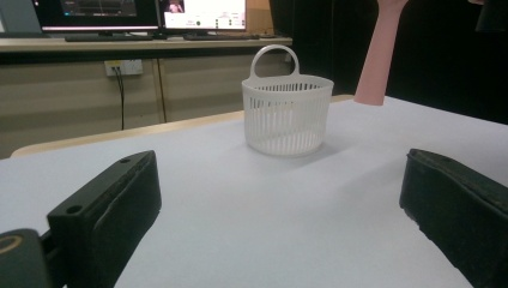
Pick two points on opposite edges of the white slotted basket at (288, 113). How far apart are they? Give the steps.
Actual size: about 12.0 cm
Edge pixels: (242, 94), (328, 108)
Size in the image = sqrt((328 - 242)^2 + (108 - 94)^2) = 87 px
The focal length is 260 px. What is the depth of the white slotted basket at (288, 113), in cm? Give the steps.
Depth = focal length * actual size / size in the image = 260 * 12.0 / 87 = 35.9 cm
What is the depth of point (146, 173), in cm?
8.3
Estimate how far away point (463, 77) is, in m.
0.914
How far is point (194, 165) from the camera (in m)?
0.340
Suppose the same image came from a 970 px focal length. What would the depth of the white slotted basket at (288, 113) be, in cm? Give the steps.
Depth = focal length * actual size / size in the image = 970 * 12.0 / 87 = 133.8 cm
